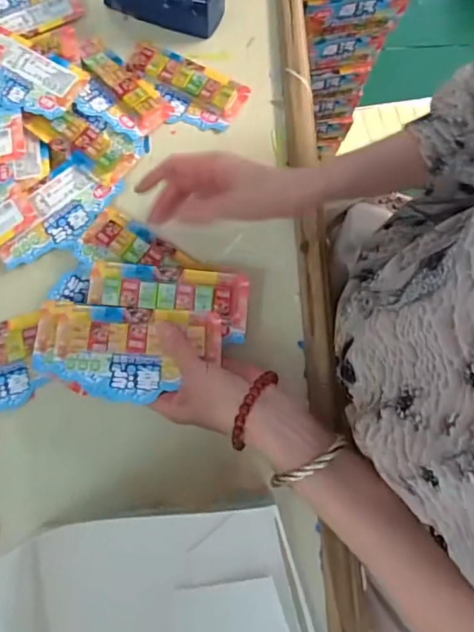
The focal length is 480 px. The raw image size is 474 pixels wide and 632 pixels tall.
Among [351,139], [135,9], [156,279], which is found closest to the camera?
[156,279]

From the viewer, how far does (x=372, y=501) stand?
38.2 centimetres

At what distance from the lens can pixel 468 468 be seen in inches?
10.51

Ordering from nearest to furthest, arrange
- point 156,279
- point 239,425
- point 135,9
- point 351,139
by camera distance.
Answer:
point 239,425
point 156,279
point 135,9
point 351,139

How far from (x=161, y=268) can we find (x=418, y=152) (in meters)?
0.236

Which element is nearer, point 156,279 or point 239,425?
point 239,425

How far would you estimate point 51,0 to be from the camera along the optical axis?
0.484 metres

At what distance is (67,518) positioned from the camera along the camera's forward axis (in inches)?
17.29

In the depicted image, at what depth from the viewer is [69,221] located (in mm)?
462

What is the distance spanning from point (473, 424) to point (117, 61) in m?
0.473

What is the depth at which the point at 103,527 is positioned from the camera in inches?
17.13

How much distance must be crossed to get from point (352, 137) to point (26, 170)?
94.3 cm

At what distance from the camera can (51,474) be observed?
0.445 m

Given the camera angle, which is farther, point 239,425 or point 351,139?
point 351,139

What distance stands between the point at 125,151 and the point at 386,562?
399 mm

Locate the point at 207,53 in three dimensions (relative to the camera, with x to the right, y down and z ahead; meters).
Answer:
(-0.033, -0.300, 0.498)

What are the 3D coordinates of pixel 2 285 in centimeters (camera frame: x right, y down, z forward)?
(-23.7, -3.5, 46.0)

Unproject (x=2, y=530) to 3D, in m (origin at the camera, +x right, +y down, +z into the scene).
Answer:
(-0.203, 0.174, 0.430)

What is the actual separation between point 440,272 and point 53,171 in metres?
0.370

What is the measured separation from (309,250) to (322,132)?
0.654 meters

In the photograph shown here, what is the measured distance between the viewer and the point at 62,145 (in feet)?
1.514

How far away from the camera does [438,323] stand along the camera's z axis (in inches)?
11.59

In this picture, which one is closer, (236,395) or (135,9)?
(236,395)
